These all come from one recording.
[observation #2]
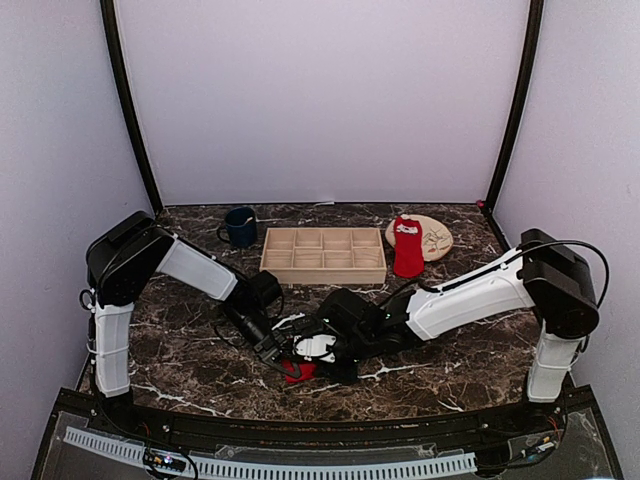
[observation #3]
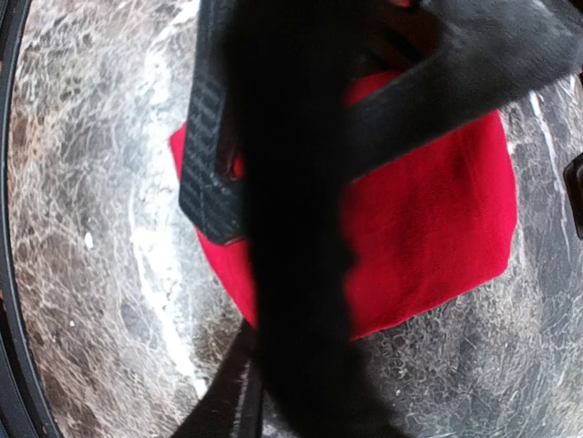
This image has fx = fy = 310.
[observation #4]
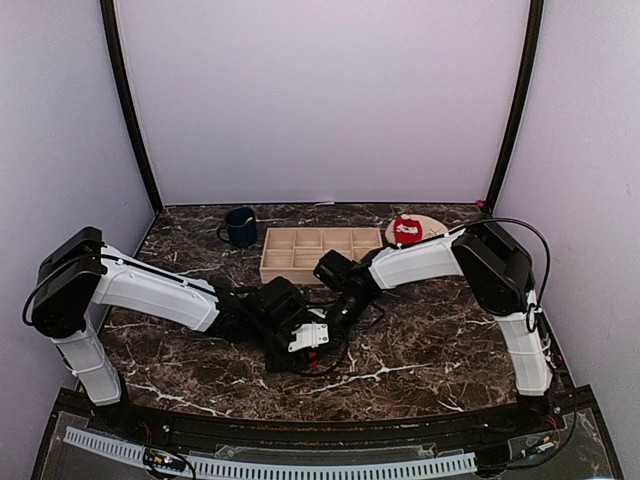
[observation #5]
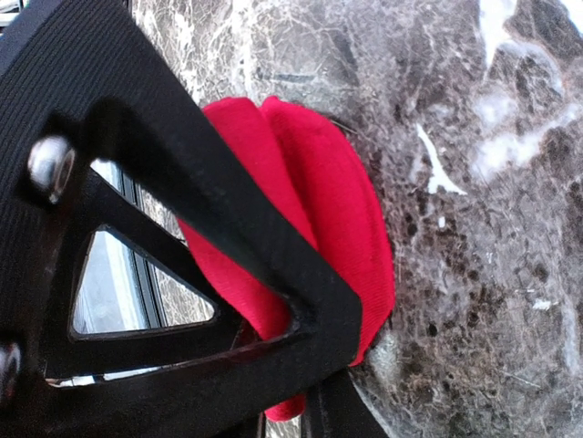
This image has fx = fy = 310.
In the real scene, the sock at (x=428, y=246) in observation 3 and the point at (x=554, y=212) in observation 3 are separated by seven centimetres, point to point.
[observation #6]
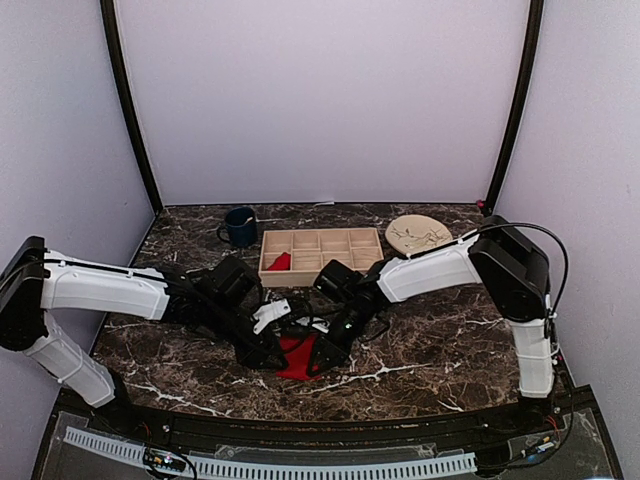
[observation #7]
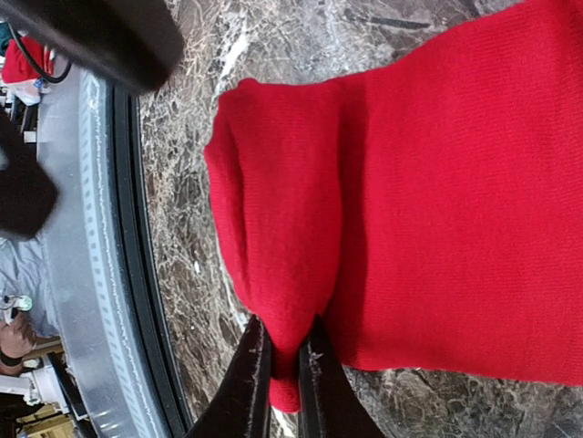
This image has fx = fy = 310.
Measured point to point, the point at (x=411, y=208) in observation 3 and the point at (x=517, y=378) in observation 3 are ten centimetres apart.
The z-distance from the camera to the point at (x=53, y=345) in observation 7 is seventy centimetres.
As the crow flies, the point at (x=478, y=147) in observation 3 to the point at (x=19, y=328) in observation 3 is nineteen centimetres.
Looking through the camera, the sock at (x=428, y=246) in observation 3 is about ten centimetres away.
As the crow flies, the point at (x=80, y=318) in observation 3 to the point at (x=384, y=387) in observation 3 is twelve centimetres.
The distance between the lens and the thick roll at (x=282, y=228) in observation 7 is seven centimetres.
